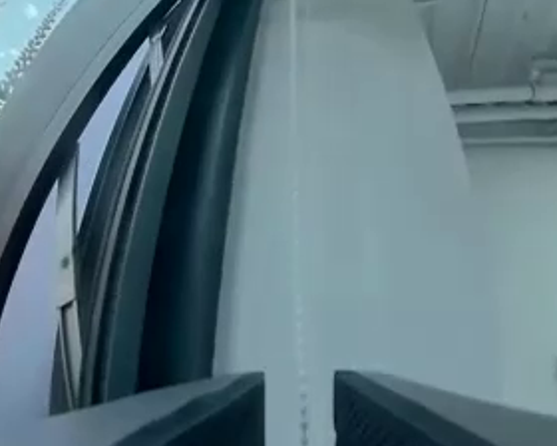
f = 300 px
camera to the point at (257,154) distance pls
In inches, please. 12.4 inches
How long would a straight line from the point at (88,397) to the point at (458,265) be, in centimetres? 29.0 centimetres
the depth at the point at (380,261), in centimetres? 23.2 centimetres
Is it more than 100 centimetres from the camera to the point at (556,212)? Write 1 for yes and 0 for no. 1
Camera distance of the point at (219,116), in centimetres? 30.4 centimetres
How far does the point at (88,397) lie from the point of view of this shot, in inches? 6.8 inches
